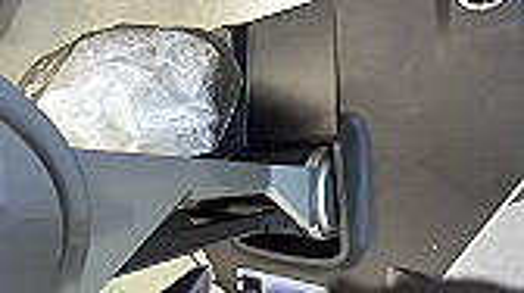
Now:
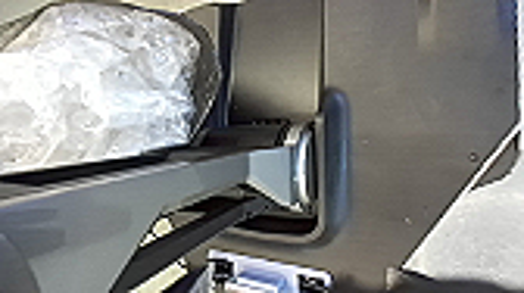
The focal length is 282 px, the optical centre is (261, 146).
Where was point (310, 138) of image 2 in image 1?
[329, 167]
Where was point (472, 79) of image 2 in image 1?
[498, 101]
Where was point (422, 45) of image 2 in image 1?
[442, 66]
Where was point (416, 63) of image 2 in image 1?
[436, 85]
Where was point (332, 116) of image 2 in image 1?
[350, 141]
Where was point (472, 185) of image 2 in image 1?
[501, 213]
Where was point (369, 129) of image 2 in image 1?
[389, 154]
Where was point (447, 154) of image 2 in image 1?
[473, 180]
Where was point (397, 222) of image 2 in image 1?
[423, 248]
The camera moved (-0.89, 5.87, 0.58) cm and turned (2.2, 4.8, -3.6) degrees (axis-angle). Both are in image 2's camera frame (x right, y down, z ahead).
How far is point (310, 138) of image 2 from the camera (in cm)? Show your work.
Same point in image 1: (329, 167)
Lens distortion: small
Without the rotation = (329, 167) rotated by (-2.2, -4.8, 3.6) degrees = (303, 181)
Disparity in y = 181 - 138 = 43 px
Pixels from centre = 181 - 146 = 35 px
Depth = (focal length * move down - pixels from centre * move ahead) / disparity = (282 * 5.87 - 35 * 0.58) / 43 = (1655.34 - 20.3) / 43 = 1635.04 / 43 = 38.0 cm
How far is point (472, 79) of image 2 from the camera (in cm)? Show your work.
Same point in image 1: (498, 101)
Lens distortion: small
Without the rotation = (498, 101) rotated by (-2.2, -4.8, 3.6) degrees = (461, 128)
Disparity in y = 128 - 79 = 49 px
Pixels from centre = 128 - 146 = -18 px
Depth = (focal length * move down - pixels from centre * move ahead) / disparity = (282 * 5.87 - (-18) * 0.58) / 49 = (1655.34 - (-10.44)) / 49 = 1665.78 / 49 = 34.0 cm
